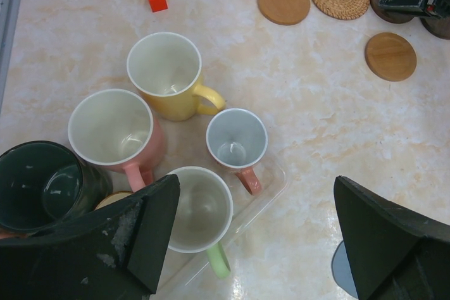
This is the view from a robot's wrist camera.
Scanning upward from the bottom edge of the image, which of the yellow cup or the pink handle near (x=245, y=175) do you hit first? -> the pink handle
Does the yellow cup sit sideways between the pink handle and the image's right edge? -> no
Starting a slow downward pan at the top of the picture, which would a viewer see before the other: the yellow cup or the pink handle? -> the yellow cup
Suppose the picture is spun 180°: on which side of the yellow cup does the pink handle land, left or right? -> left
